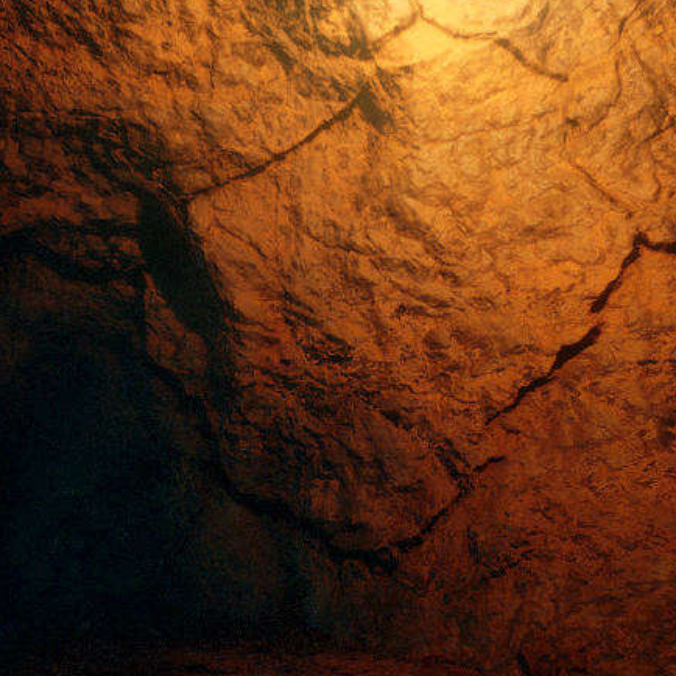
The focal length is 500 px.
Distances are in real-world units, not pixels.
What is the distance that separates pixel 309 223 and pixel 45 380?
331 centimetres

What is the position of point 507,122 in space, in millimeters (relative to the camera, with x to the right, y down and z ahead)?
(1300, -1665, 4073)

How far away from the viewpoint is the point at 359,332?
14.7ft

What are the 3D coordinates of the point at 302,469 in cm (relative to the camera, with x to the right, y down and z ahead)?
(-34, 124, 458)

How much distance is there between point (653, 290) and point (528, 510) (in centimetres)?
165

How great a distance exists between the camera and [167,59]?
12.6 feet

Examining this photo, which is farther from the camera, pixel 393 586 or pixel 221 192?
pixel 221 192

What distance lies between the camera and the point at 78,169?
4.18 m

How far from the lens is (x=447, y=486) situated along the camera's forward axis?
12.2 ft

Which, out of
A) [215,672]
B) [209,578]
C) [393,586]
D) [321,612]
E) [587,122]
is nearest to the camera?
[215,672]

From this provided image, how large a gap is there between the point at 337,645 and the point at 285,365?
239 cm

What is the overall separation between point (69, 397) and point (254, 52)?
4047 millimetres

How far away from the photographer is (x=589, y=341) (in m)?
3.48

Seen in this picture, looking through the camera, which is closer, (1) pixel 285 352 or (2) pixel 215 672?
(2) pixel 215 672

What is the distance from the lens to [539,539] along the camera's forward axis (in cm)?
291

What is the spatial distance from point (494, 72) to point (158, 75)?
101 inches

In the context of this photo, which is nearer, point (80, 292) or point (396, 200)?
point (396, 200)

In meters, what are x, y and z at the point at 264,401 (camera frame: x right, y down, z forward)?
(-0.72, 0.62, 4.72)

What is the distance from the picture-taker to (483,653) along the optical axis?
8.88ft

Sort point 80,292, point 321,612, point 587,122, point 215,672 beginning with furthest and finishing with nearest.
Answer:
point 80,292 → point 587,122 → point 321,612 → point 215,672

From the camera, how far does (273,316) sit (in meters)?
4.79

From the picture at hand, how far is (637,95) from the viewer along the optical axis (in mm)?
3900

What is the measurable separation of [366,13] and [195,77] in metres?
1.38
